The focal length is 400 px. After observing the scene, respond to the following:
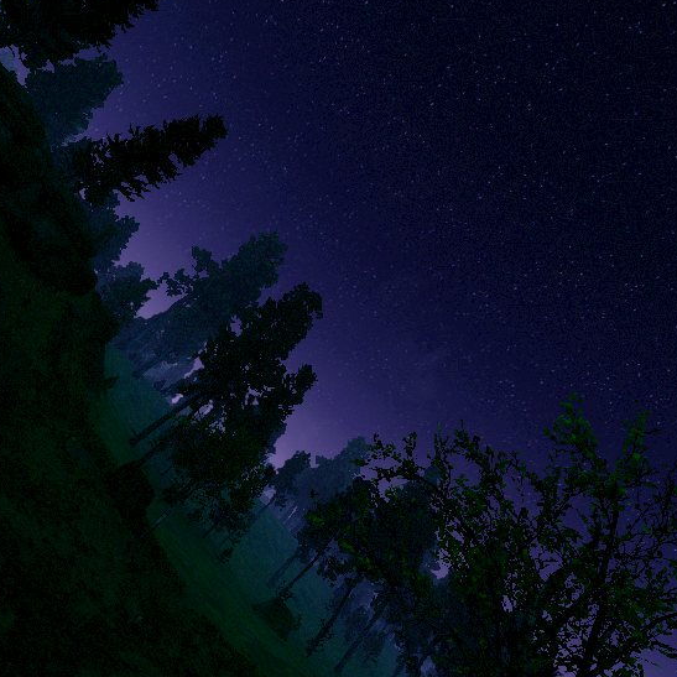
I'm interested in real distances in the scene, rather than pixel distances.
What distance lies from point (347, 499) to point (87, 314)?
59946mm

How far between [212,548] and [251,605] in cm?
1198

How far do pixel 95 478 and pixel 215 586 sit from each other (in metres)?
29.2

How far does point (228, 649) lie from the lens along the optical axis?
86.7 ft

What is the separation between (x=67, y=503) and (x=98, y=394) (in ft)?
70.8

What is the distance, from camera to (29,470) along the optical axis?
1773cm

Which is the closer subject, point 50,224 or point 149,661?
point 149,661

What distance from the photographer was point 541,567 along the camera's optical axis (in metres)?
8.19

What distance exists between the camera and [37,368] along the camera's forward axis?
23161 millimetres

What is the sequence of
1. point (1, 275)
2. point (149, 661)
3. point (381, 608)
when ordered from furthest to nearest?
point (381, 608), point (1, 275), point (149, 661)

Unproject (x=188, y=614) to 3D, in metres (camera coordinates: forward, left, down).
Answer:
(24.20, 9.78, 17.92)

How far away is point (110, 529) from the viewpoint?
71.2 feet

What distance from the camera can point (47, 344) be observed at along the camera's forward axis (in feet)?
84.9

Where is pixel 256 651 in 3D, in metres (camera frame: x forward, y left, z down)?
(33.48, 7.39, 27.99)

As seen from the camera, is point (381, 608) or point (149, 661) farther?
point (381, 608)

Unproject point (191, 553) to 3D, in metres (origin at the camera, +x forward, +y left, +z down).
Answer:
(45.84, 18.05, 26.24)

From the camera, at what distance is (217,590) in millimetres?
42522

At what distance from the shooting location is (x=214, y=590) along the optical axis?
136 feet

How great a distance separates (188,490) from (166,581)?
6.00m

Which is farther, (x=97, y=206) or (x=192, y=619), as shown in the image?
(x=97, y=206)

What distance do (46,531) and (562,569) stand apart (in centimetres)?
1994

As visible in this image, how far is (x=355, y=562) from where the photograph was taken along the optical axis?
71.3 metres

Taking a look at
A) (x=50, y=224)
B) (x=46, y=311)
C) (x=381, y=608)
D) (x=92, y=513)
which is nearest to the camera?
(x=92, y=513)
